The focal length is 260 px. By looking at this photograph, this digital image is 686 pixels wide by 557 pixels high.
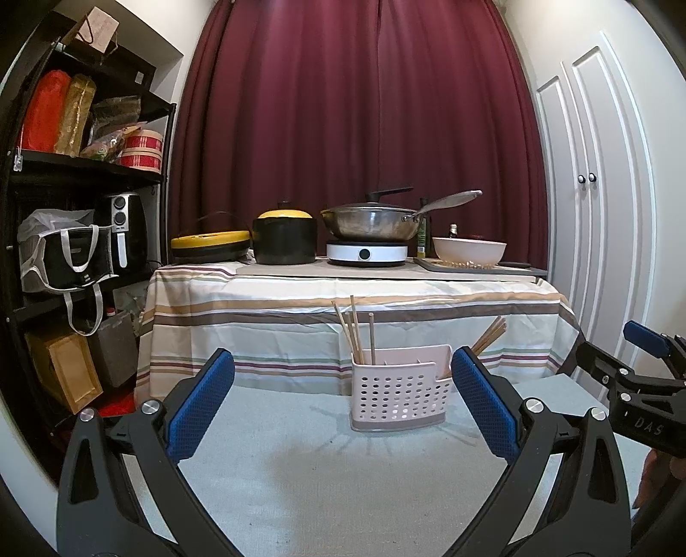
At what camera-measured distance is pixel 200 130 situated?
998 mm

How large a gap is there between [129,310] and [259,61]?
1.280m

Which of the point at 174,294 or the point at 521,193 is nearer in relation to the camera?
the point at 174,294

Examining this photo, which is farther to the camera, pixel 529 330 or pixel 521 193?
pixel 521 193

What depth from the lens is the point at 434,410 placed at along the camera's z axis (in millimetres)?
429

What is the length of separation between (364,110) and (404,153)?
276 millimetres

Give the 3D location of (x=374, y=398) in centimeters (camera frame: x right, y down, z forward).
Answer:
(5.5, 20.9, 42.1)

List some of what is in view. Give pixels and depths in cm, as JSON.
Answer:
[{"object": "striped cloth", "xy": [286, 336], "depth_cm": 63.8}, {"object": "white induction hob", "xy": [367, 253], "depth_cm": 71.1}, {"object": "yellow-lidded black pot", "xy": [284, 238], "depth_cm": 78.2}, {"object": "white bowl", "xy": [469, 251], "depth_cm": 65.7}, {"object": "pink perforated utensil holder", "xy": [401, 393], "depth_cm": 41.3}, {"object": "wok", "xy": [373, 223], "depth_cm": 69.9}]

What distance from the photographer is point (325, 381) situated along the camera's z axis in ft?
2.121

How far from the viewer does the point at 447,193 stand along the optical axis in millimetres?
1068

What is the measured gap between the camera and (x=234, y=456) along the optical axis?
13.24 inches

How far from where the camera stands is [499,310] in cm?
58.6

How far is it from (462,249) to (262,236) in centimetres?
58.9

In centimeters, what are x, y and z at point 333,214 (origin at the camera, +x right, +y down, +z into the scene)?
(-2.7, -17.9, 74.5)

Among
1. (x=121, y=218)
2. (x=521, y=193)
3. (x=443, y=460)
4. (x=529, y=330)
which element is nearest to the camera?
(x=443, y=460)

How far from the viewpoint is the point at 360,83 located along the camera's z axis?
98.9 cm

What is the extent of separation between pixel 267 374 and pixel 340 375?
0.653ft

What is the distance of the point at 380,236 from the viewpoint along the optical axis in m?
0.718
